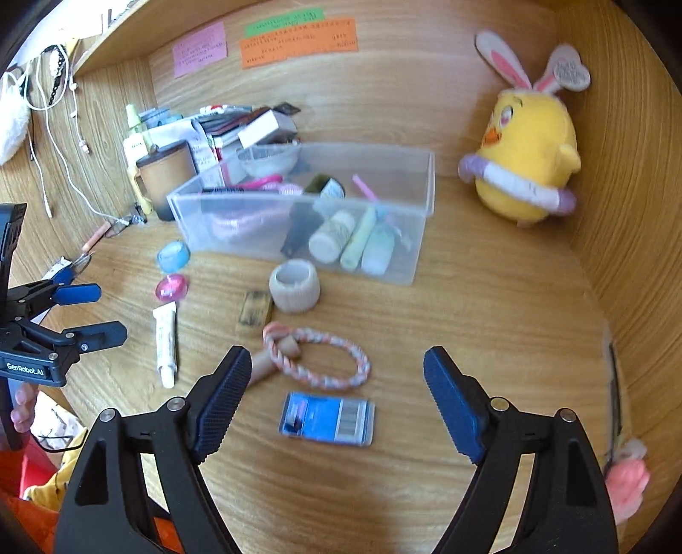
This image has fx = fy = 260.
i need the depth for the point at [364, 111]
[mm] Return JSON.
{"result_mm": 356}
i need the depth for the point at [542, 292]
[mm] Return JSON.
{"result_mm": 195}
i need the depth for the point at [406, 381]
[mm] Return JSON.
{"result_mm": 156}
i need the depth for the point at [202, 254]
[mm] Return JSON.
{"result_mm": 279}
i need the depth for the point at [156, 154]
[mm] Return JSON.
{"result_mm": 283}
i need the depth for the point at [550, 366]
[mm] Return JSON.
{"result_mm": 142}
